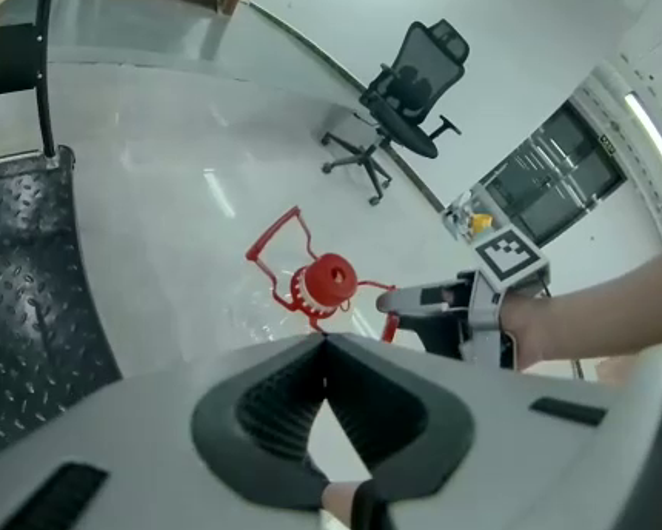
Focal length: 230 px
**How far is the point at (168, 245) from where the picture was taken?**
67.5 centimetres

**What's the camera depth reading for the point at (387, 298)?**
29.9 centimetres

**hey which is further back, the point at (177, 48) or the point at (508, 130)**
the point at (508, 130)

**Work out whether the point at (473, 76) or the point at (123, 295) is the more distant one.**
the point at (473, 76)

